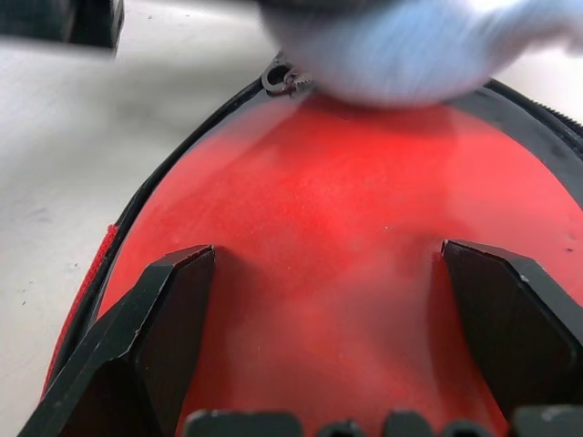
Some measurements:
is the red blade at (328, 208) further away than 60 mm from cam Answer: yes
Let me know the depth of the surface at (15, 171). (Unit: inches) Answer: It's roughly 6.2 in from the lens.
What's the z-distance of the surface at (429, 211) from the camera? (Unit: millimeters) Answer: Roughly 106 mm.
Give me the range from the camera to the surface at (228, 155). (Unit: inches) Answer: 4.7 in, roughly.
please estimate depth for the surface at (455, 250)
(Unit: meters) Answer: The surface at (455, 250) sits about 0.092 m away.
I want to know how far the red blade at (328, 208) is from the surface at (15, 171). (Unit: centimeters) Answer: About 14.2 cm, straight-line.
